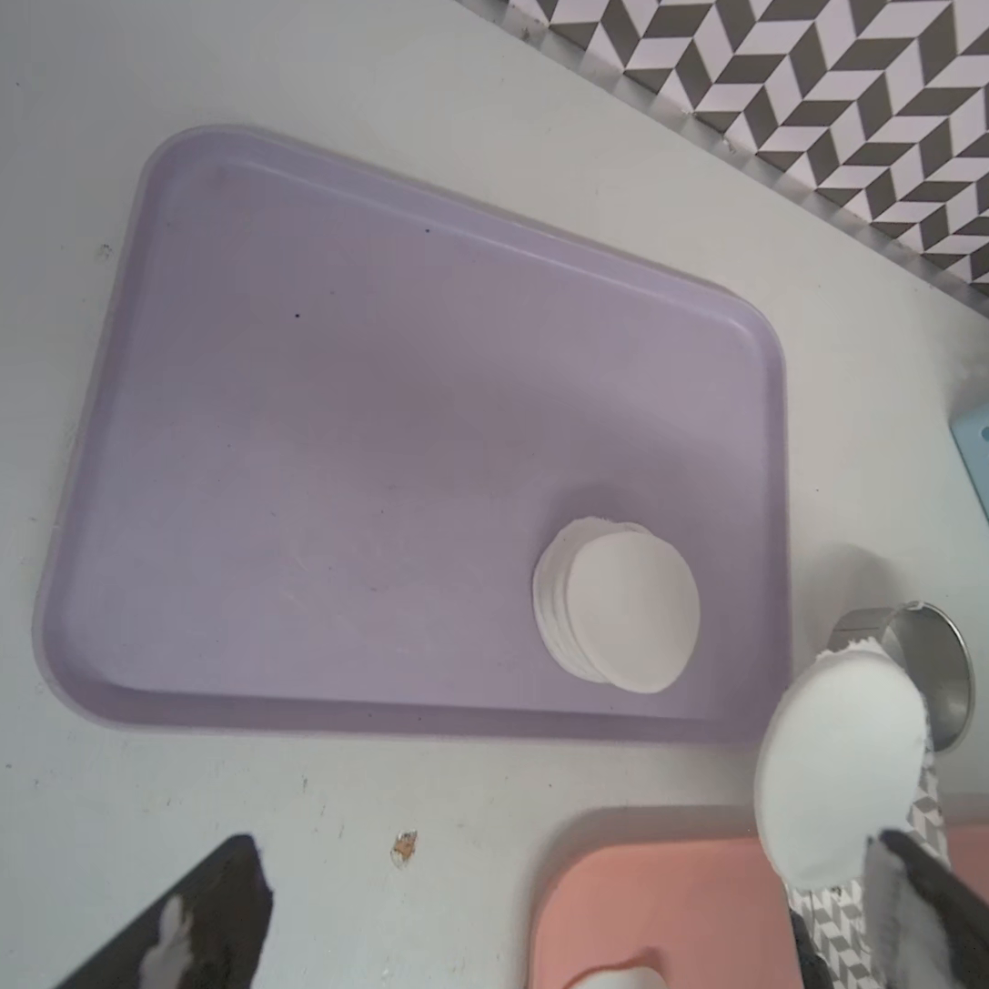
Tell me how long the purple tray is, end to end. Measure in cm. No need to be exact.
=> ~36 cm
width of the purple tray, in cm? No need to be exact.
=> ~25 cm
